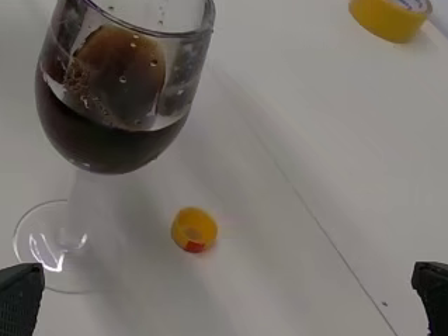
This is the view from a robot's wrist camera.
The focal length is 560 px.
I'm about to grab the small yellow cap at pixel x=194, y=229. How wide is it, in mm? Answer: about 31mm
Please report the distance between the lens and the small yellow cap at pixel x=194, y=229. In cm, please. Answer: about 36.5cm
